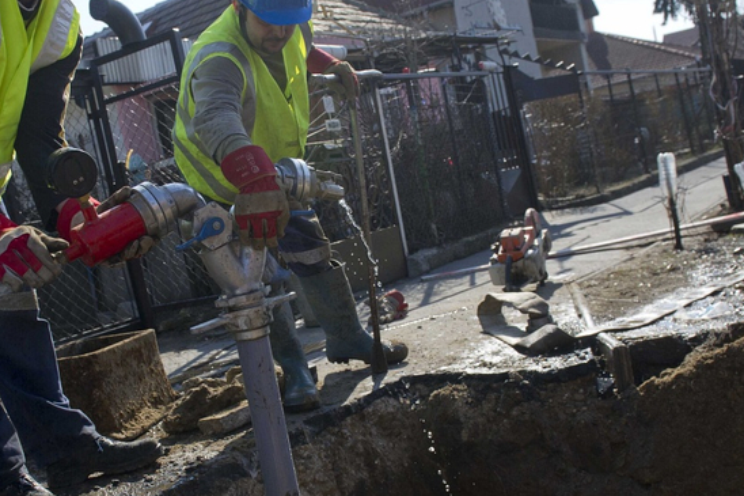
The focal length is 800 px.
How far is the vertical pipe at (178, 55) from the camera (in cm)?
526.2
